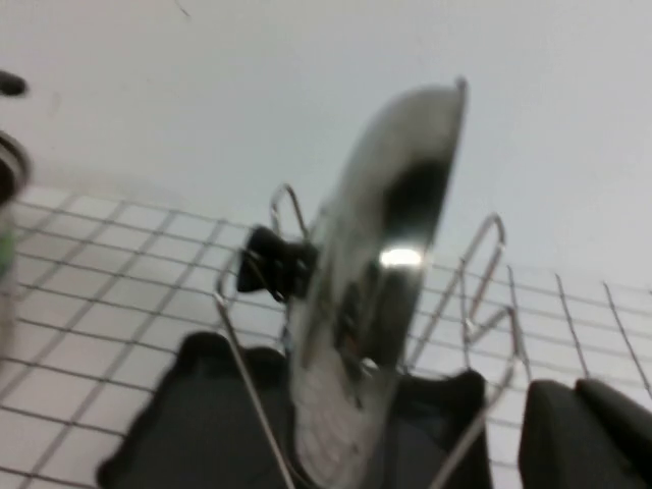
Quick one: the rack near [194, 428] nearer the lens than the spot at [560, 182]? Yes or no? yes
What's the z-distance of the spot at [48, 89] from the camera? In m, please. 0.566 m
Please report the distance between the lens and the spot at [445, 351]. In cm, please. 55.4 cm
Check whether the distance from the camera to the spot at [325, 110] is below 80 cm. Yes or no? yes
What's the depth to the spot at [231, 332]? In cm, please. 50.6 cm
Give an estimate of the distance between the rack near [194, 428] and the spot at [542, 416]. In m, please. 0.362 m
